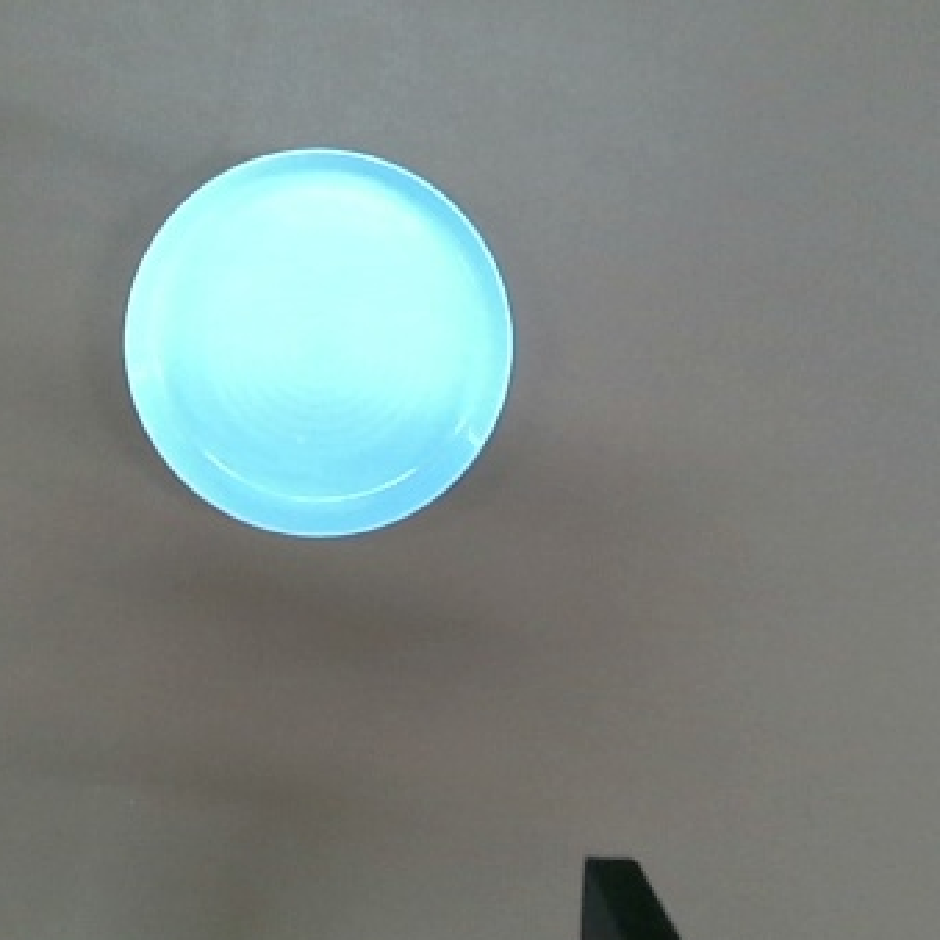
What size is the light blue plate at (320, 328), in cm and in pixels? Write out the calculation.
True size ≈ 18.4 cm
Edge pixels: (318, 151), (318, 536)
Size in the image = 536 - 151 = 385 px
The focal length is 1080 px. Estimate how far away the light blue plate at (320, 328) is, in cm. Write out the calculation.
Distance = focal length · true size / size in the image = 1080 · 18.4 / 385 = 51.6 cm
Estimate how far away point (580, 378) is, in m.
0.532
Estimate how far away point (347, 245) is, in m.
0.513
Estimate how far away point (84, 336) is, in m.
0.527
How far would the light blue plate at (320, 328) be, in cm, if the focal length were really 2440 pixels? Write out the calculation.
Distance = focal length · true size / size in the image = 2440 · 18.4 / 385 = 116.6 cm
